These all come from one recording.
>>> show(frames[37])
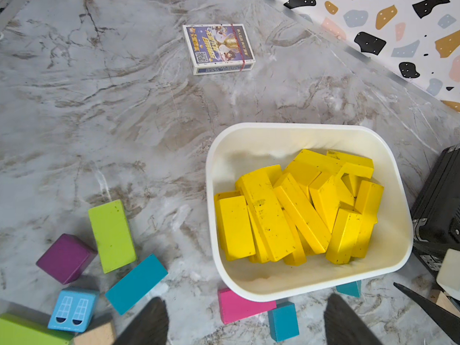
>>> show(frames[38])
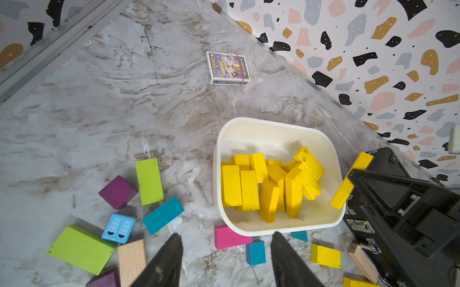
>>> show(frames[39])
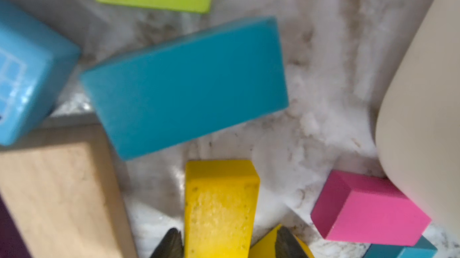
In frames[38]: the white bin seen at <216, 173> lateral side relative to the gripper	Left
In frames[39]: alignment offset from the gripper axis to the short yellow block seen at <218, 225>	Left by 0.005 m and up by 0.012 m
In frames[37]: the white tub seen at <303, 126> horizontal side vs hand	Right
